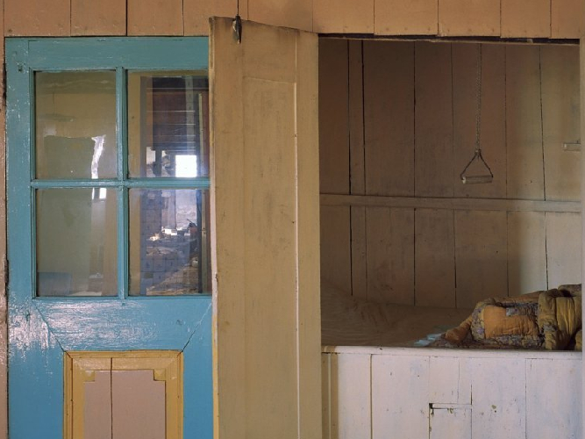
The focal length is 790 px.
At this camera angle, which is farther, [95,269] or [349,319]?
[349,319]

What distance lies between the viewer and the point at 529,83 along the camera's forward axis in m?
5.67

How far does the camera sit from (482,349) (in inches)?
130

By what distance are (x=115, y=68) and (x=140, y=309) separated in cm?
96

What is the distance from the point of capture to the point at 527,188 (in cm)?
571

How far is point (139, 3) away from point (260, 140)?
30.7 inches

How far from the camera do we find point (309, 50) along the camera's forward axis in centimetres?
306

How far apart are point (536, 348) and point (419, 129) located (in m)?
2.65

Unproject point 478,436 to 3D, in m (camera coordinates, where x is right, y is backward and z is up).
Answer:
(0.76, -3.22, -0.89)

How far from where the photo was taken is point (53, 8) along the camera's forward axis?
317 centimetres

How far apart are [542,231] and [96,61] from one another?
12.1 ft

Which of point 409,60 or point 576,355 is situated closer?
point 576,355

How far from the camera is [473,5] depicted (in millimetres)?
3177

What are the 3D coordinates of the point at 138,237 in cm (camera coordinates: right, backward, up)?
(-62, -319, -7)

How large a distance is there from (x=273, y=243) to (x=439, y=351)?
2.77ft

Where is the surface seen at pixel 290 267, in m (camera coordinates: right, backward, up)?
(-0.01, -3.04, -0.18)

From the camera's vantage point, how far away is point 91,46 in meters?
3.16

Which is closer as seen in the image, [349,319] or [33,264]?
[33,264]

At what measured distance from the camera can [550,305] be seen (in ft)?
11.7

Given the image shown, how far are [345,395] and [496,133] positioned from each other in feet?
10.2

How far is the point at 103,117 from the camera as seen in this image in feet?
10.5
